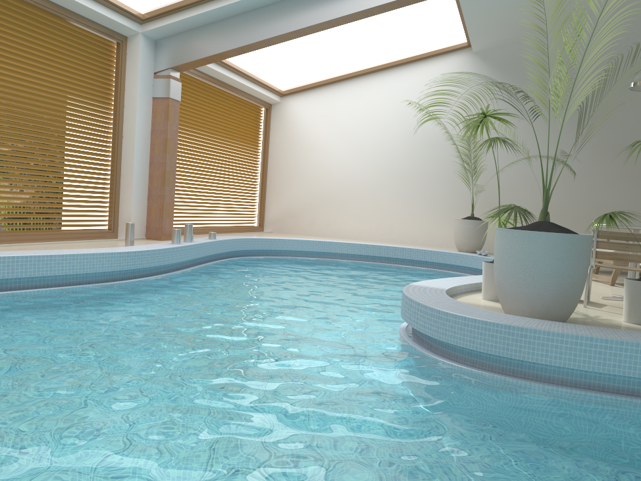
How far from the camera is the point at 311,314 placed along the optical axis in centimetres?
522

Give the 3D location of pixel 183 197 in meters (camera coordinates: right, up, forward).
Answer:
(-2.56, 0.80, 10.91)

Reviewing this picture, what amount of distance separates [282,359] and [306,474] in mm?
1542

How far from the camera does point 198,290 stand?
611cm

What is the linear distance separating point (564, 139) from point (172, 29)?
7.81 metres

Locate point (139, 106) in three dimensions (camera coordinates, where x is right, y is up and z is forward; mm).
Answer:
(-2697, 2005, 8743)

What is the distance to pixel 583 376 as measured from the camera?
3458 mm

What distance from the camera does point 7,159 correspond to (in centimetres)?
720

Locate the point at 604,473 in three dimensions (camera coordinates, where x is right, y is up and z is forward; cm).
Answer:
(112, -92, 229)

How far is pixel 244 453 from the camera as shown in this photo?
226cm

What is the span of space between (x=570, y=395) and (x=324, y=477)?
1845 mm

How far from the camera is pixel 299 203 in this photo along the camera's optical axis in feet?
44.7

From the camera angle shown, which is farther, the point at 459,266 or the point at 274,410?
the point at 459,266

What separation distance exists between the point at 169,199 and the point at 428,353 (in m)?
6.15

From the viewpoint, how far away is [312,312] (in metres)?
5.33

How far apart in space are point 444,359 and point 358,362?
24.5 inches

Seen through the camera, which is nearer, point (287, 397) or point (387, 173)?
point (287, 397)

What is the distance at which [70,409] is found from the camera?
8.47ft

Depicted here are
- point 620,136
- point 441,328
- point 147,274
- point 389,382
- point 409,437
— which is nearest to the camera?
point 409,437

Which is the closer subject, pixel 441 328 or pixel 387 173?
pixel 441 328

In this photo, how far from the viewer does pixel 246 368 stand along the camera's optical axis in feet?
11.1

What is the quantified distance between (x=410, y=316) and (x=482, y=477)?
7.08 ft

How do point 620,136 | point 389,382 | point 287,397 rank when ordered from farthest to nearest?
point 620,136 > point 389,382 > point 287,397
